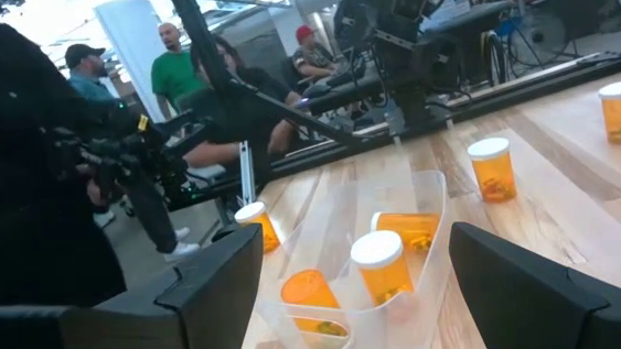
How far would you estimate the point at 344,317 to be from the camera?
25.8 cm

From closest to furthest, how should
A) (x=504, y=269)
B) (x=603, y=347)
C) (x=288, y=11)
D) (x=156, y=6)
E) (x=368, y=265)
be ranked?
(x=603, y=347), (x=504, y=269), (x=368, y=265), (x=156, y=6), (x=288, y=11)

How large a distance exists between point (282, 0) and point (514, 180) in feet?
13.757

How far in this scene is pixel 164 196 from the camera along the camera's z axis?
89.1cm

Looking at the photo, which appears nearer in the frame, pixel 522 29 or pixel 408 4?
pixel 408 4

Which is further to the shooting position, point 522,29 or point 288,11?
point 288,11

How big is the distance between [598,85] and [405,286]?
573 mm

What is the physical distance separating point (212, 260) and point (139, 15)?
4.188 m

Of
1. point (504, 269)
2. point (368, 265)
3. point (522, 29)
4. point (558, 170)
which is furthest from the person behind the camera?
point (522, 29)

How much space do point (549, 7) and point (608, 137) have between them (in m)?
3.833

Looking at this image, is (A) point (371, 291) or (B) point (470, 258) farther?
(A) point (371, 291)

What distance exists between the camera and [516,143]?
524mm

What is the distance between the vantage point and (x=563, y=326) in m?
0.061

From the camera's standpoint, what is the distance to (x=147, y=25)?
3614 millimetres

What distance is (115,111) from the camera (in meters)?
0.764

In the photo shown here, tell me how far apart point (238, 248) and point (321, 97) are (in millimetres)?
1206

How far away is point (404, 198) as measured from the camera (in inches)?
20.05

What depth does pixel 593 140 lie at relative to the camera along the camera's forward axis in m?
0.449

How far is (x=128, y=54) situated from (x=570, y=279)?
13.611 feet

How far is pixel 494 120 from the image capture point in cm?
64.1

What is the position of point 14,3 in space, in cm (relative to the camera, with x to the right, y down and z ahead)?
(-287.3, -166.5, 359.4)

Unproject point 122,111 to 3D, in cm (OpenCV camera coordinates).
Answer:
(-39.9, -13.4, 77.9)

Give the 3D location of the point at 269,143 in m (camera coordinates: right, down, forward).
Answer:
(-0.091, -0.070, 0.819)
